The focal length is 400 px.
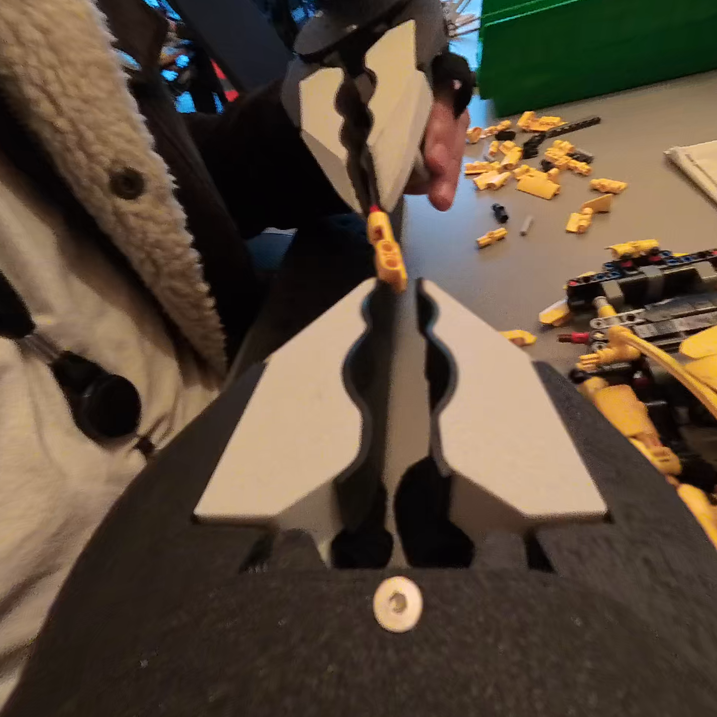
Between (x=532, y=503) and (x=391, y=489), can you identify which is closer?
(x=532, y=503)

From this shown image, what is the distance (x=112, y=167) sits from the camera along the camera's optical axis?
7.89 inches

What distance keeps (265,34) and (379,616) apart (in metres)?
1.492

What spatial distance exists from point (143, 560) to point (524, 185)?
385 mm

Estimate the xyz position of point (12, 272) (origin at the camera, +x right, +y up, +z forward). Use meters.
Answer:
(-0.146, 0.039, 0.191)

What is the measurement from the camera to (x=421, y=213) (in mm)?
380

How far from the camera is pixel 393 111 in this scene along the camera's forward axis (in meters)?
0.157

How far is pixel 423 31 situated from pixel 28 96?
172 millimetres

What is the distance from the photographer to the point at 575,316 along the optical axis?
23.9 centimetres

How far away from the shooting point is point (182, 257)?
235 mm

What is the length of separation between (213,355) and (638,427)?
0.253 metres

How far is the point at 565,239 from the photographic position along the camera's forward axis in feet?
0.941

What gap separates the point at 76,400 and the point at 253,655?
0.636 feet

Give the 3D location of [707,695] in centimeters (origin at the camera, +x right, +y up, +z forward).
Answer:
(3.7, -3.5, 4.1)

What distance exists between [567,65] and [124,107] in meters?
0.454

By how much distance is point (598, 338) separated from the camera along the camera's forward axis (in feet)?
0.632

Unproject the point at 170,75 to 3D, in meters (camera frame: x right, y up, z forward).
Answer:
(-1.408, 2.186, 3.116)

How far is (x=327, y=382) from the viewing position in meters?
0.091

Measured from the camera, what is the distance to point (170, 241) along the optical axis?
8.98 inches
